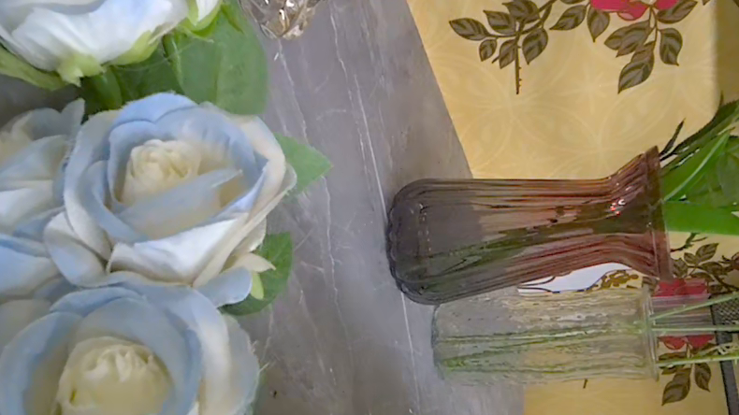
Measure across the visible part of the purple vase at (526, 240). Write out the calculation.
Real span ≈ 7.7 cm
Edge pixels: (520, 180), (531, 281)
Span in the image = √((531 − 520)² + (281 − 180)²) = 102 px
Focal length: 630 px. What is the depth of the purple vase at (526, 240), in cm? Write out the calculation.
Depth = focal length × real span / span in the image = 630 × 7.7 / 102 = 47.6 cm
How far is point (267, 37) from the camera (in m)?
0.40
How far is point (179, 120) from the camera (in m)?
0.18
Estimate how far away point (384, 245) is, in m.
0.53
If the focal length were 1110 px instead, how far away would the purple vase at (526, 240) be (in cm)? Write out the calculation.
Depth = focal length × real span / span in the image = 1110 × 7.7 / 102 = 83.8 cm
